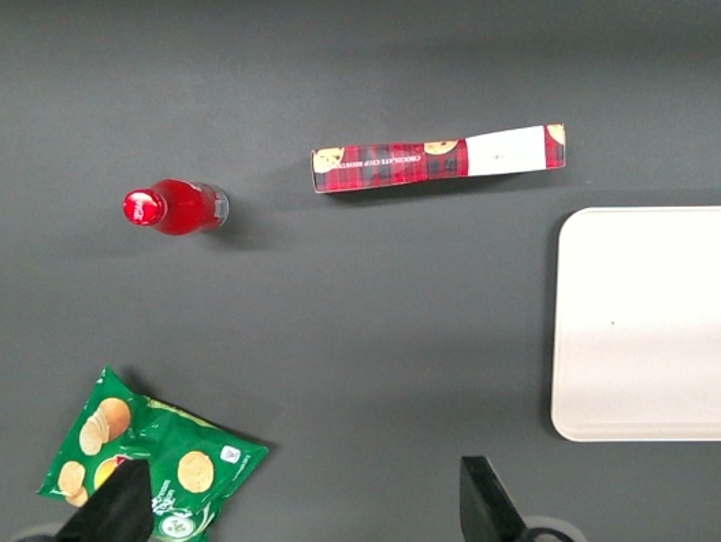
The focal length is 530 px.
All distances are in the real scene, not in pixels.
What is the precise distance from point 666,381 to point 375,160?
0.421m

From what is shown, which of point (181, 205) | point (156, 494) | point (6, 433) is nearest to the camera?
point (181, 205)

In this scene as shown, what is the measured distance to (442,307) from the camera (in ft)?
1.957

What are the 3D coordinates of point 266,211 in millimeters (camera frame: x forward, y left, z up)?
(581, 104, 65)

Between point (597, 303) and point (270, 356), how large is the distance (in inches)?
14.63

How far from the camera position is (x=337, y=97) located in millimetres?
570

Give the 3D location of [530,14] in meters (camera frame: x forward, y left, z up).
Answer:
(0.567, -0.176, 0.267)

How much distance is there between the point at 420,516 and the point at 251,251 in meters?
0.370

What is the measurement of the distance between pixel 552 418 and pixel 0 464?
652 mm

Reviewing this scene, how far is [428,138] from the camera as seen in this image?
22.73 inches

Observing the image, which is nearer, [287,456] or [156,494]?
[156,494]

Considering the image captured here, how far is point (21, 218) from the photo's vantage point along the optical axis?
1.890ft

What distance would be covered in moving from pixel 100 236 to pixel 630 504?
686 mm

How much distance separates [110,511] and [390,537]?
22.77 inches

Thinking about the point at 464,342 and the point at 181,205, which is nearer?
the point at 181,205

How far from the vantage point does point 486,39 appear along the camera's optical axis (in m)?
0.568

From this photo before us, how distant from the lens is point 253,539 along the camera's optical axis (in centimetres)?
62.2

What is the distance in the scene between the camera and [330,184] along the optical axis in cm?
49.9

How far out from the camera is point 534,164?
49.9 centimetres

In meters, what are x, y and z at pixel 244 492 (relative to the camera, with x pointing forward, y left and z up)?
(0.615, 0.138, -0.262)

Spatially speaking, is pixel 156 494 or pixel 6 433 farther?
pixel 6 433

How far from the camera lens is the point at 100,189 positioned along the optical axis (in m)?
0.574

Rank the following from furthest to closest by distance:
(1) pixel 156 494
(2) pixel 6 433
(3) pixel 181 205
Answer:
1. (2) pixel 6 433
2. (1) pixel 156 494
3. (3) pixel 181 205
